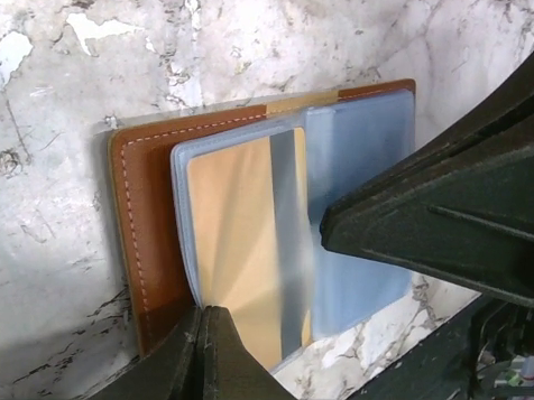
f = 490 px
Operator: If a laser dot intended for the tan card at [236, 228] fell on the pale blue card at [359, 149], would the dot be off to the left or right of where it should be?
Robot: right
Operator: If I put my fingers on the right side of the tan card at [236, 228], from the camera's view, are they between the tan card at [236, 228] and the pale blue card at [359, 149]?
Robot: yes
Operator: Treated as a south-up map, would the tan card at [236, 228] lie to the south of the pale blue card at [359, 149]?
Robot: no
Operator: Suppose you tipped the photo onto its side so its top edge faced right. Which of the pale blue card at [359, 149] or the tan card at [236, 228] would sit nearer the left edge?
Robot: the tan card
